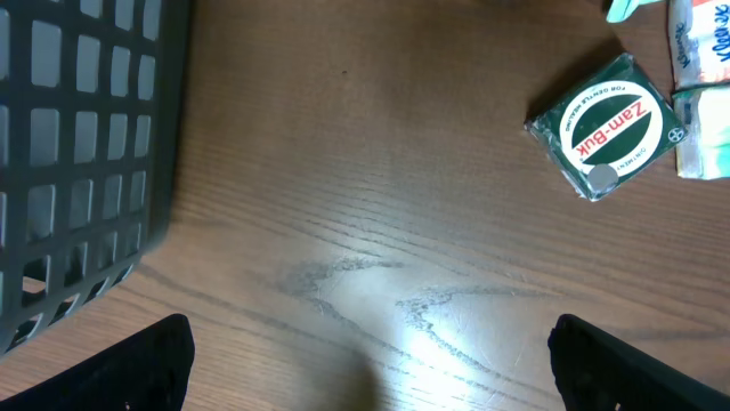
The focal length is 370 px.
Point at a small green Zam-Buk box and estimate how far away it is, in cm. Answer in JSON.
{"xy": [609, 127], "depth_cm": 21.4}
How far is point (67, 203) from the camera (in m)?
0.186
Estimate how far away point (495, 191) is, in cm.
25.5
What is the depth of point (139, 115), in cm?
22.8
